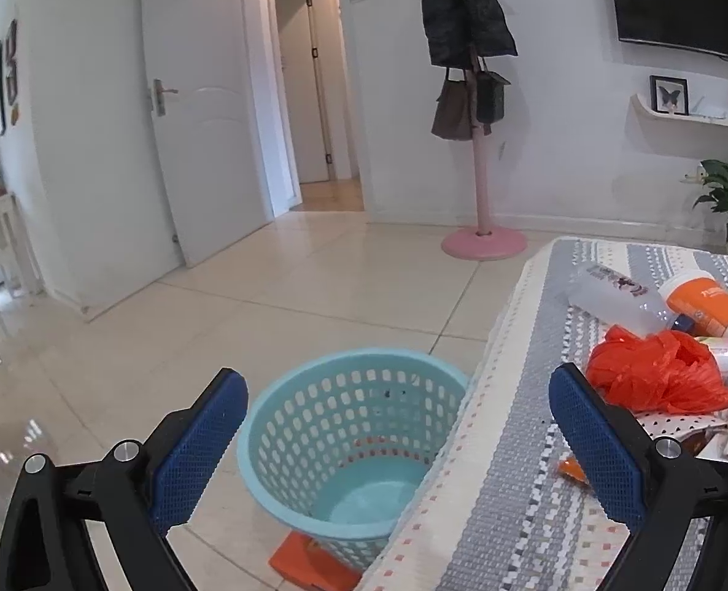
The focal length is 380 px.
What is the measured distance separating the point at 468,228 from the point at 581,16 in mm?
1125

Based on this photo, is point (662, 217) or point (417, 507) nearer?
point (417, 507)

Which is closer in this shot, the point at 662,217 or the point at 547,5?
the point at 547,5

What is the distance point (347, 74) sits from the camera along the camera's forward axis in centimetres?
171.5

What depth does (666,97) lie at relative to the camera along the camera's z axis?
104.0cm

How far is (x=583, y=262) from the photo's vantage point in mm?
466

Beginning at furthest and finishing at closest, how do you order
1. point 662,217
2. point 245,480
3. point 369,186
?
point 369,186 > point 662,217 > point 245,480

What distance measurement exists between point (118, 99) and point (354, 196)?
1.769 m

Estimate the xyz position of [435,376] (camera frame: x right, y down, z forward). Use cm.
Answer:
(8.6, 10.0, 45.0)

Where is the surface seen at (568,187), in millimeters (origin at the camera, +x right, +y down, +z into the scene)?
(915, -477, 1476)

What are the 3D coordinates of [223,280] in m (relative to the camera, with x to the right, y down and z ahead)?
(-0.646, -0.062, 1.653)

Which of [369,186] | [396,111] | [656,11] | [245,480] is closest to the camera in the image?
[245,480]

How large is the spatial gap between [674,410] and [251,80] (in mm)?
2532

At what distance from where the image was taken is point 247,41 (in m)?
1.917

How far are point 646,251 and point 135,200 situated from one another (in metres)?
1.947

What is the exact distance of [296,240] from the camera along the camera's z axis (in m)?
1.980

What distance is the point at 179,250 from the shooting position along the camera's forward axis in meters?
1.845

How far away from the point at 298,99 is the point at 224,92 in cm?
147.3

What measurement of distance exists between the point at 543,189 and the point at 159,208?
73.51 inches

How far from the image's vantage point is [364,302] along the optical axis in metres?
1.298

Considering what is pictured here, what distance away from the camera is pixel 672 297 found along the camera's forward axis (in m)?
0.308

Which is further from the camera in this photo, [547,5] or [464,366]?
[547,5]

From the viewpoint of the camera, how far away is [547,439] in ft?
0.803
